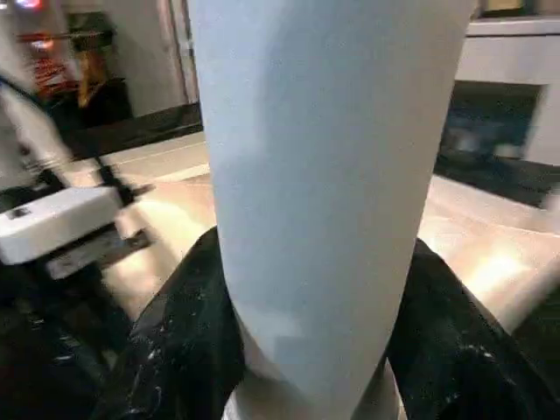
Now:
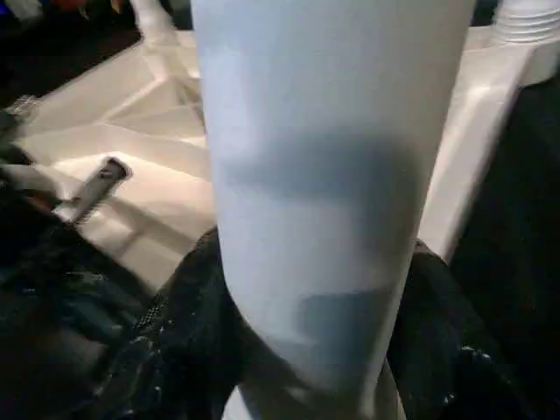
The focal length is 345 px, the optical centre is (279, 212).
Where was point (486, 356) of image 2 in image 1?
on the gripper
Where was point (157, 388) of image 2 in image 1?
on the gripper
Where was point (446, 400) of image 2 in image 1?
on the gripper
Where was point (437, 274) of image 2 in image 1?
on the gripper
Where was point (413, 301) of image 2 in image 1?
on the gripper
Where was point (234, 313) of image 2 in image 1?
on the gripper
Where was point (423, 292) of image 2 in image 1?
on the gripper
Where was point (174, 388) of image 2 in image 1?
on the gripper
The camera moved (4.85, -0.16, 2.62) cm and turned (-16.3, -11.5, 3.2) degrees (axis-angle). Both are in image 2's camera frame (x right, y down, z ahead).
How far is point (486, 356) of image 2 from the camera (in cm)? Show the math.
Same point in image 1: it moves with the camera, so can't triangulate
Estimated depth ≈ 5.3 cm
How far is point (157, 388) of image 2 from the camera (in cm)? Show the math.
Same point in image 1: it moves with the camera, so can't triangulate
Estimated depth ≈ 4.9 cm
